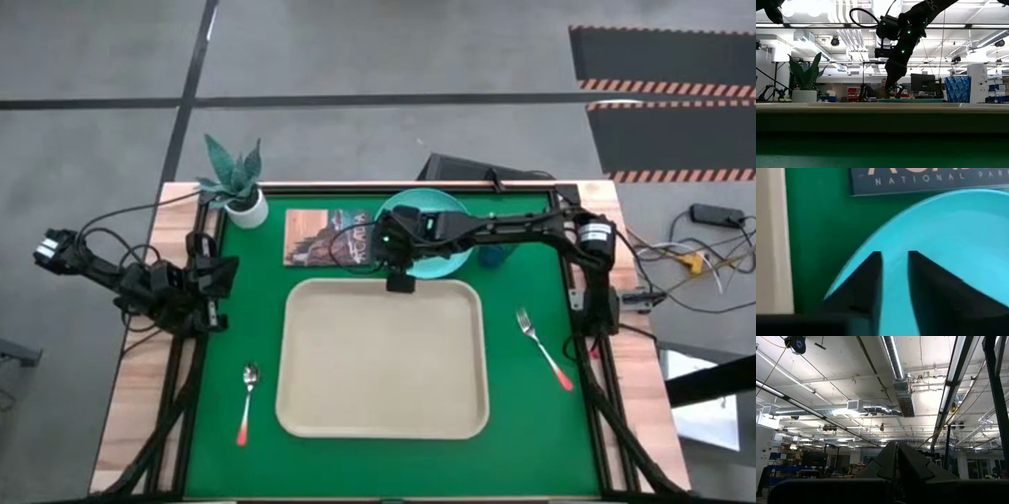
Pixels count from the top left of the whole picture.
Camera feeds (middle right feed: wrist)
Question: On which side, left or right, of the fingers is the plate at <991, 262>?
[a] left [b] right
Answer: [b]

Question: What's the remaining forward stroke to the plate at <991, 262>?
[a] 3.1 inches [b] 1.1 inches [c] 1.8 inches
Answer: [a]

